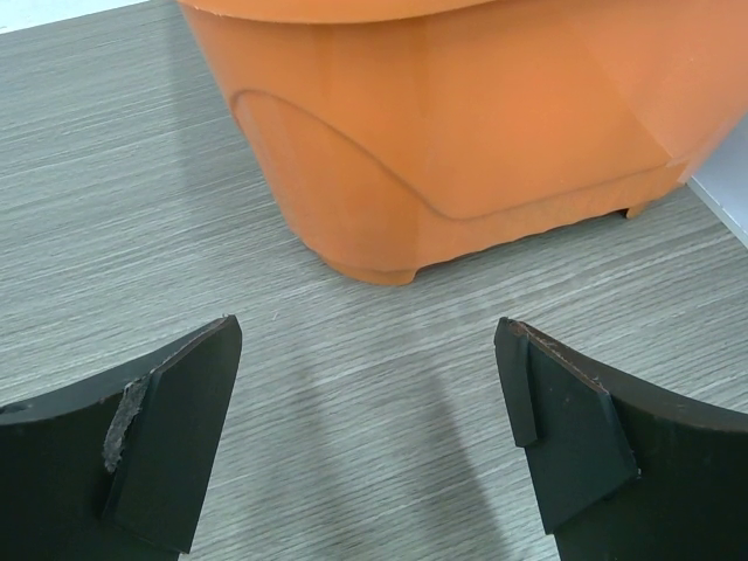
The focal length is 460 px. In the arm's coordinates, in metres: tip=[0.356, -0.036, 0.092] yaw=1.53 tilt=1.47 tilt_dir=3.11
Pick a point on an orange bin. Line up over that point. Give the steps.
Orange bin: pixel (424, 133)
Where the gripper would land: (382, 412)
Error right in the picture ≈ 0.021 m
Error up in the picture ≈ 0.050 m
Picture right, in the arm's axes = (cos(yaw), sin(yaw)) = (cos(1.53), sin(1.53)) = (0.041, 0.999)
Picture up, in the arm's axes = (-sin(yaw), cos(yaw)) = (-0.999, 0.041)
Move = error right × picture right + error up × picture up = 0.021 × (0.041, 0.999) + 0.050 × (-0.999, 0.041) = (-0.049, 0.023) m
Target = tip + move = (0.356, -0.036) + (-0.049, 0.023) = (0.307, -0.013) m
Distance to move = √((-0.049)² + 0.023²) = 0.054 m
Lined up to begin with (within 0.02 m)? 0.054 ≥ 0.02, so no
